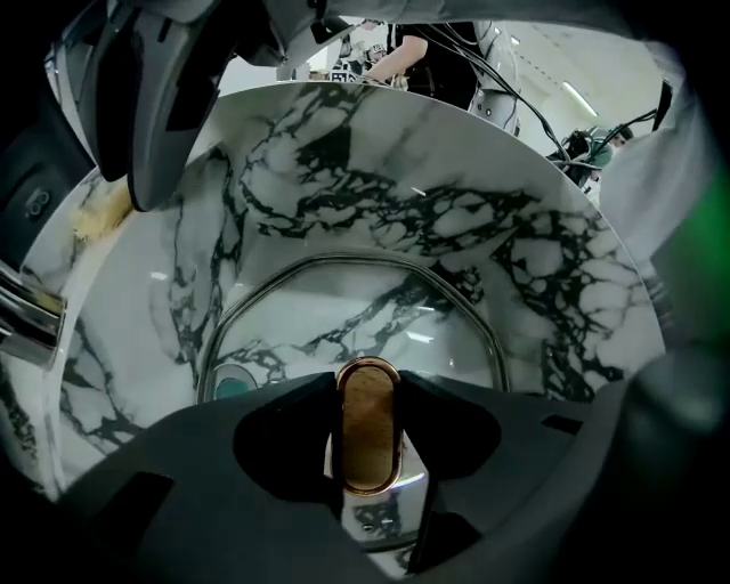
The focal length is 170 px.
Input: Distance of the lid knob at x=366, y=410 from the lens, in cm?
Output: approx. 8.1 centimetres
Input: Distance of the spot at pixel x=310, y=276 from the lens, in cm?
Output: approx. 19.2 centimetres
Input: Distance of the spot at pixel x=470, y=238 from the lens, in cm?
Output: approx. 18.3 centimetres
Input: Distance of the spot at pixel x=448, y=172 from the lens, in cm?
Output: approx. 12.5 centimetres
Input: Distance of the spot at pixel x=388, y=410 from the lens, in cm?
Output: approx. 8.1 centimetres
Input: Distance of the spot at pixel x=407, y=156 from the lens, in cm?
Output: approx. 11.9 centimetres
